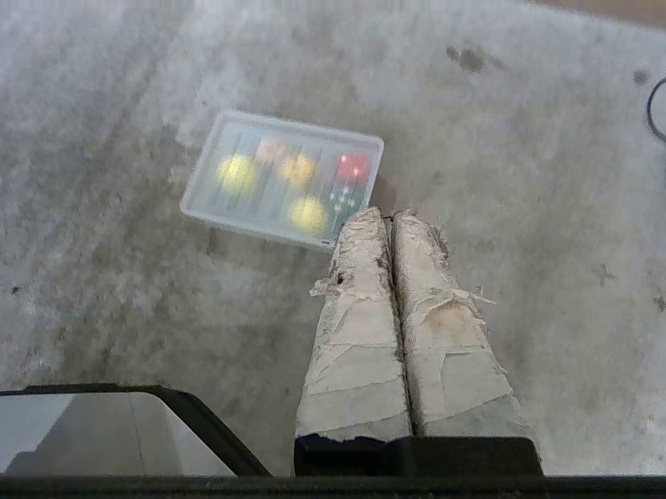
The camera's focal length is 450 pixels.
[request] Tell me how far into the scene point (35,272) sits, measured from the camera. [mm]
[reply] About 738mm.
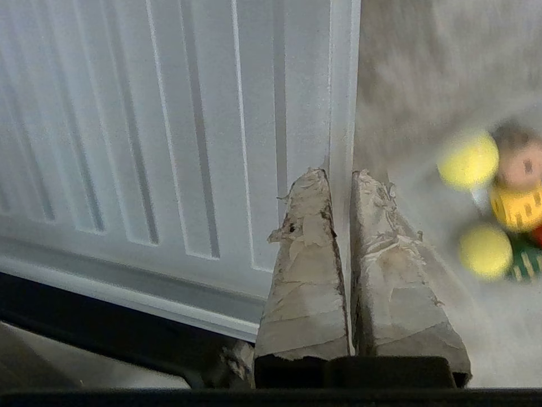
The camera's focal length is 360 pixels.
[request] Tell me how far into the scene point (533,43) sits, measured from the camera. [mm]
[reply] About 358mm.
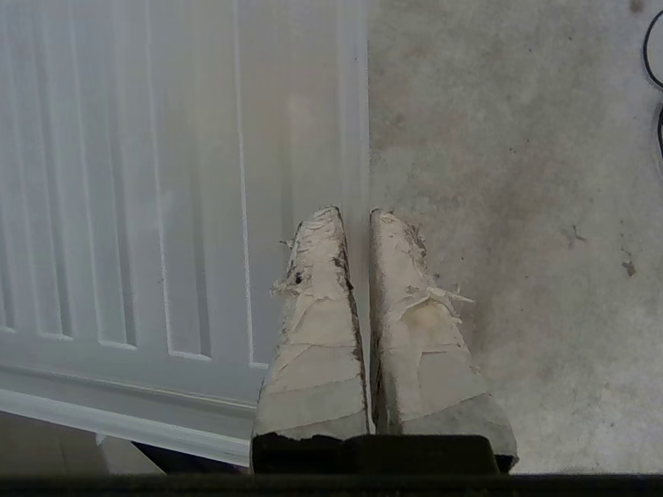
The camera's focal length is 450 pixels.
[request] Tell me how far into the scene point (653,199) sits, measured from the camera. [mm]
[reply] About 611mm.
